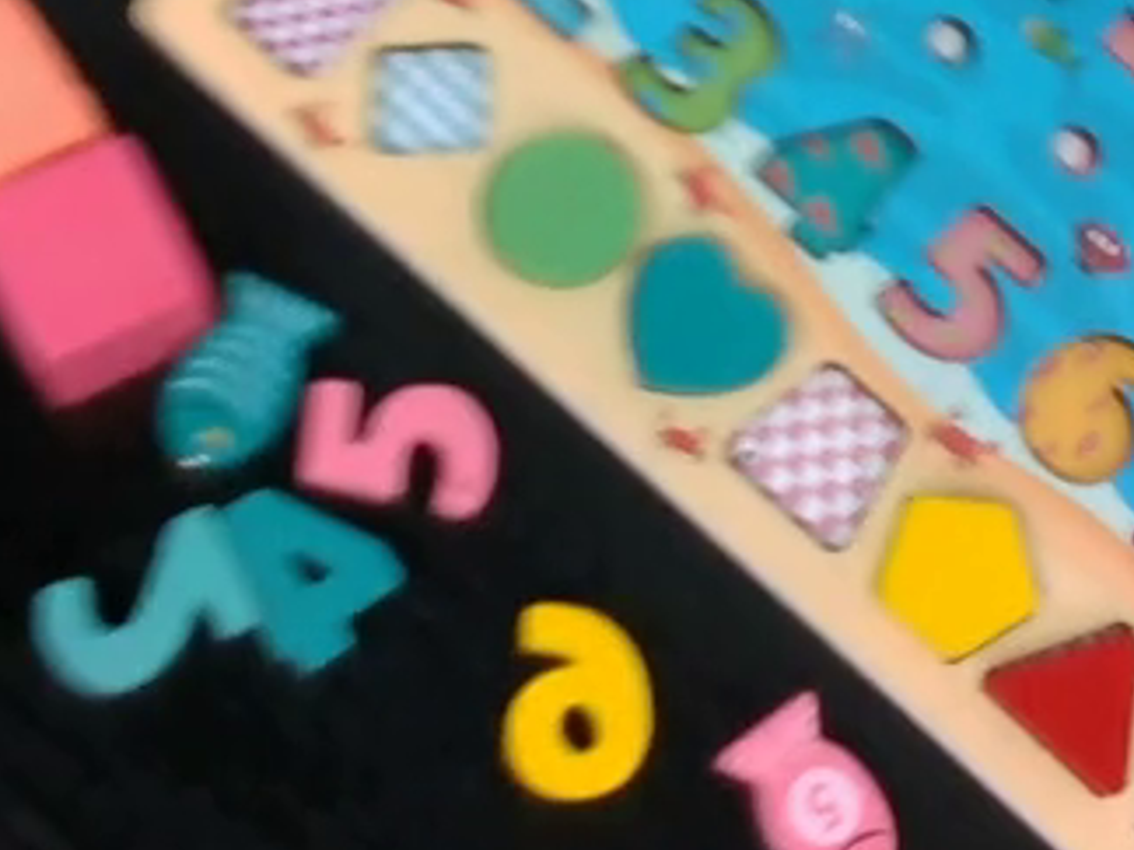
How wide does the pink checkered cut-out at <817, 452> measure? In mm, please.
33

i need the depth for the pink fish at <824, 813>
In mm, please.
445

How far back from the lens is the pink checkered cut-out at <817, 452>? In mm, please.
468

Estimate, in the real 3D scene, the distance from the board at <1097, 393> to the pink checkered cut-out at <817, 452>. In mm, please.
70

